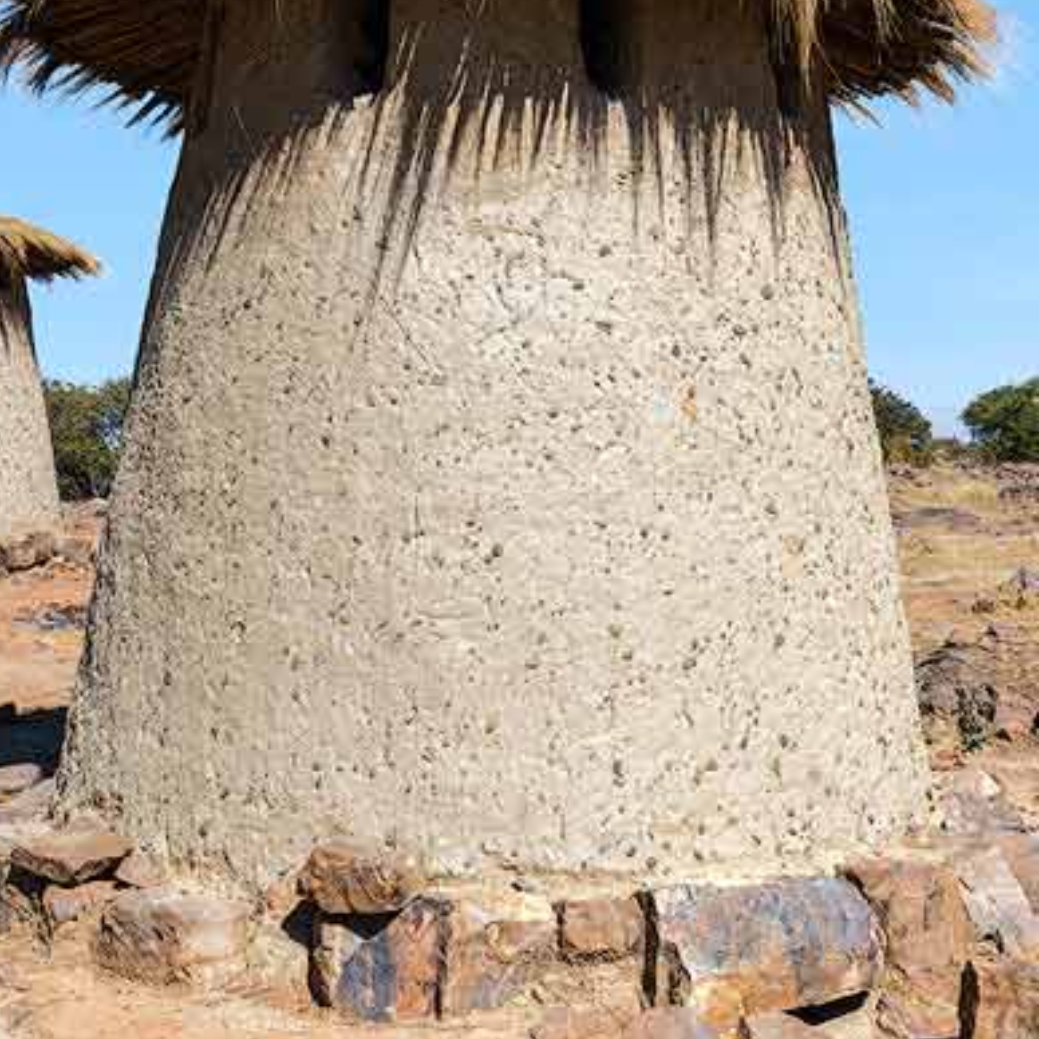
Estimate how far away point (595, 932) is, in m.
4.152
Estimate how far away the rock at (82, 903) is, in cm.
468.0
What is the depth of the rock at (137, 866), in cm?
475.4
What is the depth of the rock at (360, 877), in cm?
422.3
